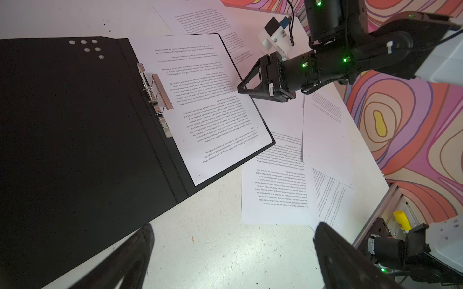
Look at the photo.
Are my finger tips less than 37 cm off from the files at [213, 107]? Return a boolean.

true

